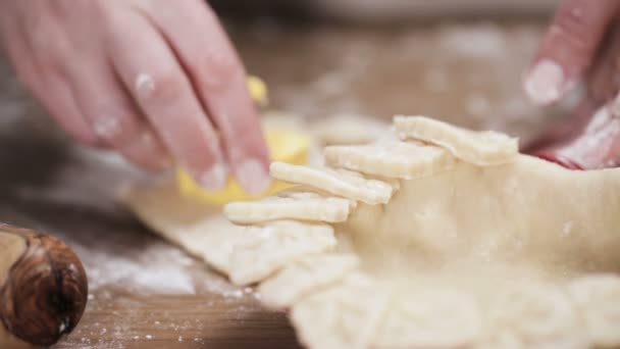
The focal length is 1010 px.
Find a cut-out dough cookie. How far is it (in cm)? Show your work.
Position in the image: (290, 208)
Edge pixels: (224, 211), (351, 205)
Size in the image = √((351 - 224)² + (211 - 205)²) = 127 px
Physical size ≈ 4.0 cm
Distance = focal length · physical size / size in the image = 1010 · 4.0 / 127 = 31.8 cm
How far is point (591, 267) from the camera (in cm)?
33.3
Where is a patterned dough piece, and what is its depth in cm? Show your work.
Position in the image: (392, 158)
Edge pixels: (325, 156), (453, 161)
Size in the image = √((453 - 325)² + (161 - 156)²) = 128 px
Physical size ≈ 4.2 cm
Distance = focal length · physical size / size in the image = 1010 · 4.2 / 128 = 33.1 cm
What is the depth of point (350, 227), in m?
0.33
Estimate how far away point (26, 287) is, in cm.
32.1
